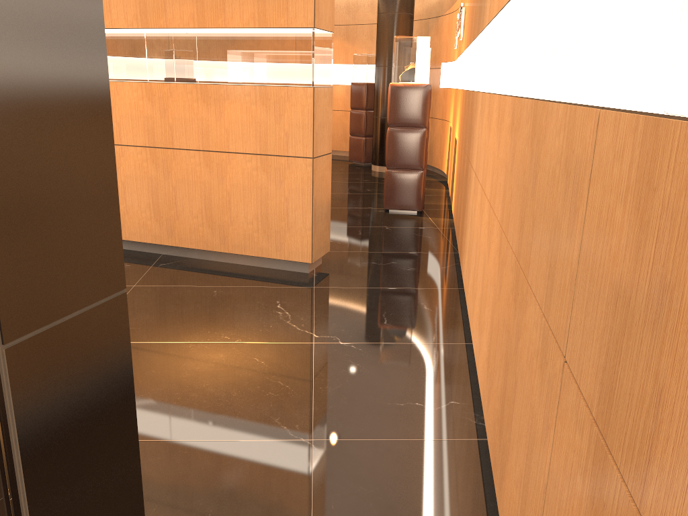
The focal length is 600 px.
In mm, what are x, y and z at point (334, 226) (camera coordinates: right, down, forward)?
(-98, -344, 6428)

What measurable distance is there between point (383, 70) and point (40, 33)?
9.25 m

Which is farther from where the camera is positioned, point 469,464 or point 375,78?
point 375,78

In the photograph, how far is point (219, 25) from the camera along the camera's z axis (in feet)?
14.6

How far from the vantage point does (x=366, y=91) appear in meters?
10.9

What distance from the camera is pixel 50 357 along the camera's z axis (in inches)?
53.9

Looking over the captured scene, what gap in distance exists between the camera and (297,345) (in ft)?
11.4

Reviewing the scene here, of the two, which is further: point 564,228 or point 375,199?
point 375,199

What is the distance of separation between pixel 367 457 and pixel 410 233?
393 cm

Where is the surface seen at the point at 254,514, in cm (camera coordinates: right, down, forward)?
(-32, 91, 212)

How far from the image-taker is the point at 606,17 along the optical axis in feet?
3.70

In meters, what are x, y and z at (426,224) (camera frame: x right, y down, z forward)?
(0.92, -0.38, 6.63)

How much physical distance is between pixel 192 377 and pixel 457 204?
3457mm

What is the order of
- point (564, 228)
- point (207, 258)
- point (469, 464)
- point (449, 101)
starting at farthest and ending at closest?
1. point (449, 101)
2. point (207, 258)
3. point (469, 464)
4. point (564, 228)

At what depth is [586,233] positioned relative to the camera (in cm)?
115

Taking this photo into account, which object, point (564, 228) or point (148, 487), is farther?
point (148, 487)

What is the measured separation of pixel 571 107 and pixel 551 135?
0.20 meters

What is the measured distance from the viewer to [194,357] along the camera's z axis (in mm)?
3300

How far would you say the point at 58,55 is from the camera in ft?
4.25

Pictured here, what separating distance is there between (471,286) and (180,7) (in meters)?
3.02

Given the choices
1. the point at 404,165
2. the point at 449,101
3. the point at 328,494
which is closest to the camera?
the point at 328,494

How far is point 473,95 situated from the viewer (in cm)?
457

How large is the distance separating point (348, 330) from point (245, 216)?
61.6 inches
